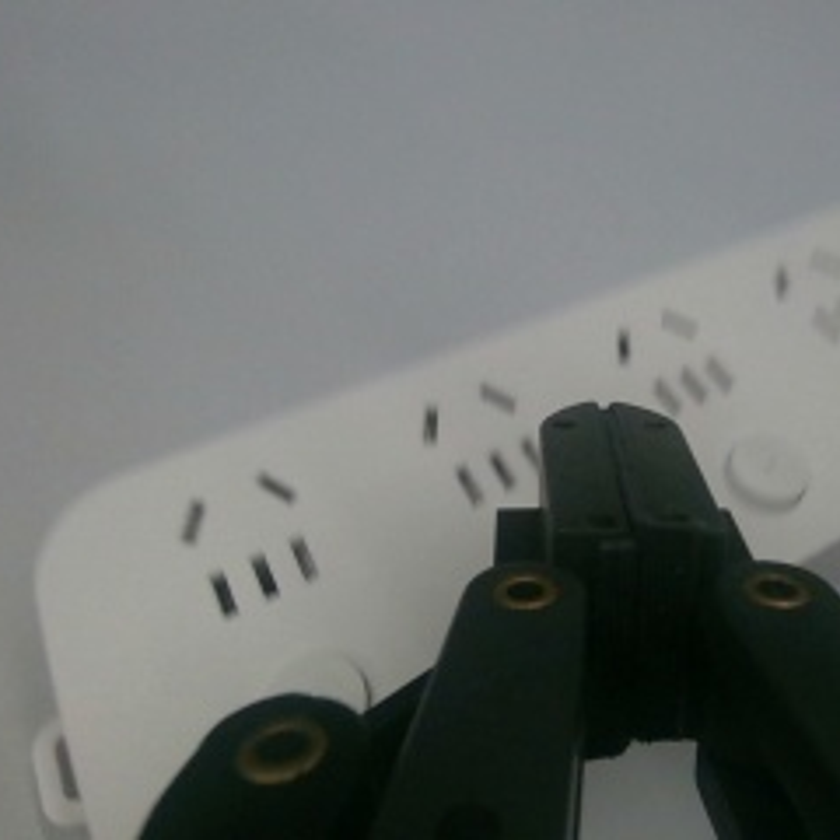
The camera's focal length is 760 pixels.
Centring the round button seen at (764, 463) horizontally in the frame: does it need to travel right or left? left
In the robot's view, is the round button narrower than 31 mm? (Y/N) Y
